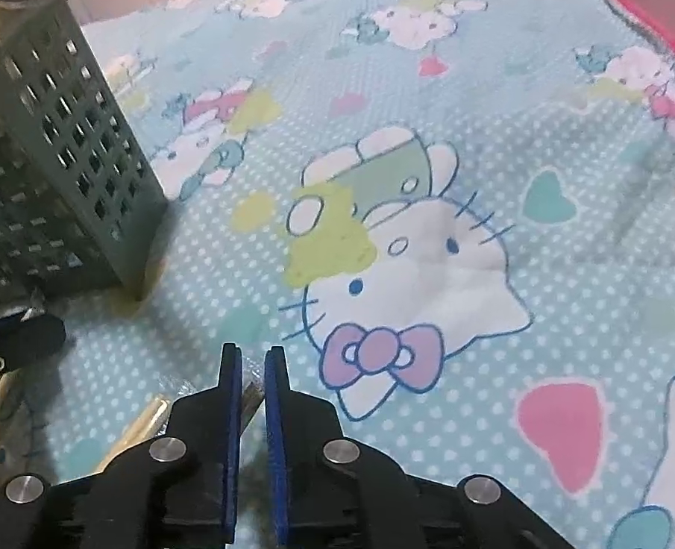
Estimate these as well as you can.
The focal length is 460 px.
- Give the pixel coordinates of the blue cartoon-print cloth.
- <480, 131>
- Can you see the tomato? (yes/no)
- no
